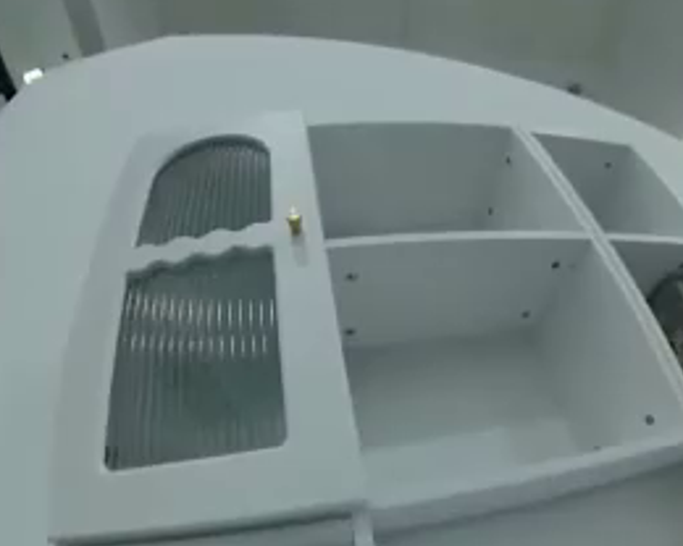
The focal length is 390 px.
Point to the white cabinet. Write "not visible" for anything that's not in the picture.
(437, 334)

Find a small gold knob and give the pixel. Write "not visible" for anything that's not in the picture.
(295, 221)

